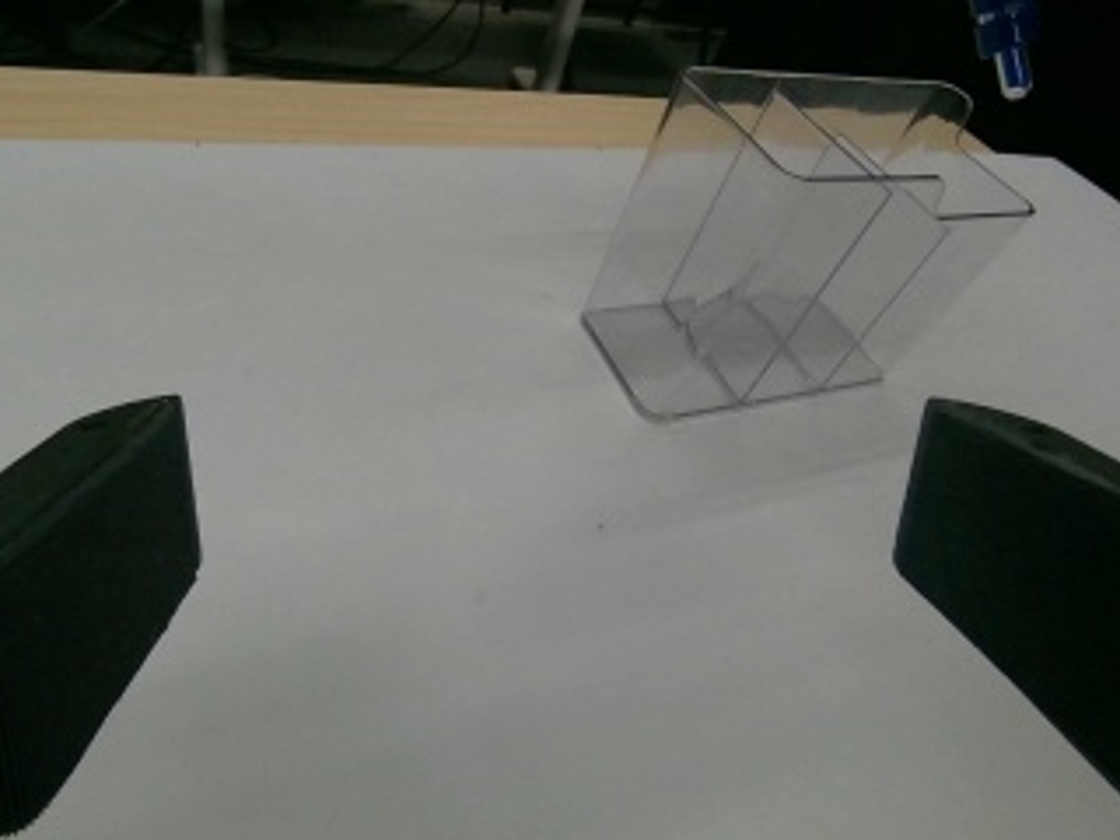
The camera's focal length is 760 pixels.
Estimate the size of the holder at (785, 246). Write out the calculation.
True size: about 13.3 cm
Edges: (611, 240), (989, 263)
Size in pixels = sqrt((989 - 611)^2 + (263 - 240)^2) = 379 px
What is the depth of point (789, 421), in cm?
29.1
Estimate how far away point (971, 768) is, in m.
0.212
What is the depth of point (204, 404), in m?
0.234
